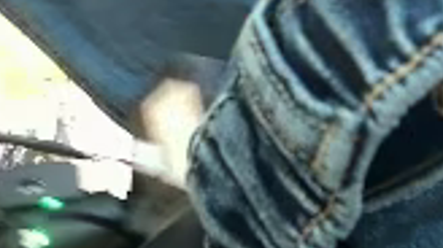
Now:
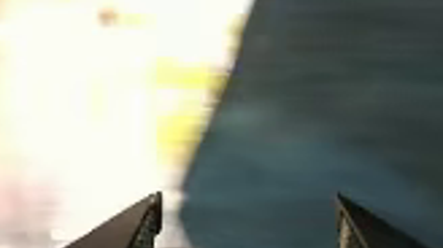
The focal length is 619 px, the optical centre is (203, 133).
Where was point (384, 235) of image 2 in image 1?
on the gripper
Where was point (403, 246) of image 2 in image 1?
on the gripper
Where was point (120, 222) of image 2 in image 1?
on the gripper
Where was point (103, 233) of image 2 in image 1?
on the gripper
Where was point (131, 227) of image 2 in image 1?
on the gripper
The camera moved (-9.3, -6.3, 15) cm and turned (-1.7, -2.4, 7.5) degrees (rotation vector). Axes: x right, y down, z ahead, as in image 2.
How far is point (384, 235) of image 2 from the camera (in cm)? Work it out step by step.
In image 1: it moves with the camera, so can't triangulate
Depth ≈ 14.6 cm
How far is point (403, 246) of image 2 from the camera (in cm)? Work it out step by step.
In image 1: it moves with the camera, so can't triangulate
Depth ≈ 13.9 cm
